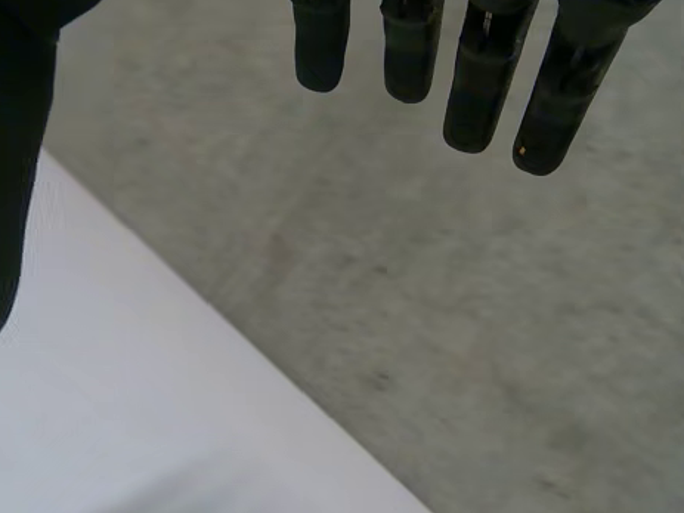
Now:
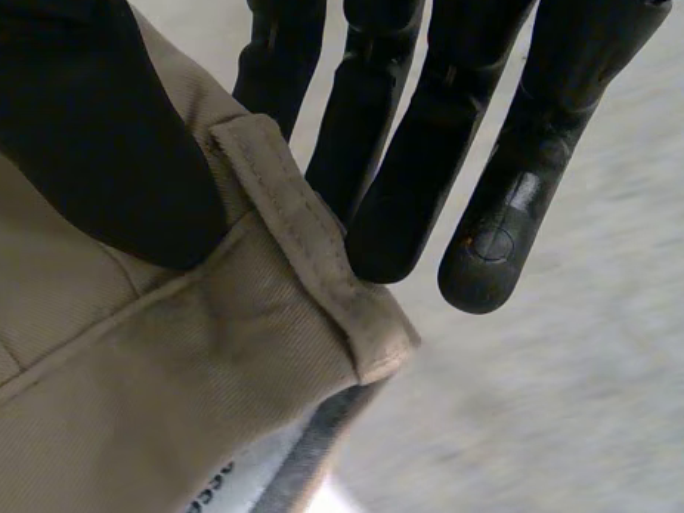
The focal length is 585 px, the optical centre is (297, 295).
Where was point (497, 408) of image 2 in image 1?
[582, 440]
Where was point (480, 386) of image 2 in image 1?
[564, 421]
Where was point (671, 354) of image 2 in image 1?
out of view
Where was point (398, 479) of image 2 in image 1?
[497, 512]
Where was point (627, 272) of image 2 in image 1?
out of view
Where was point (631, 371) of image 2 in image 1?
out of view
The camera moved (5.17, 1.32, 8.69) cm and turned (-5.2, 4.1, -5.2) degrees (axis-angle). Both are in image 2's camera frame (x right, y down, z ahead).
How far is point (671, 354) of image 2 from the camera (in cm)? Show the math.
In image 1: out of view, so can't triangulate
Depth ≈ 47.9 cm
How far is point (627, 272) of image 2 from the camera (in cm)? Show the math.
In image 1: out of view, so can't triangulate
Depth ≈ 48.2 cm
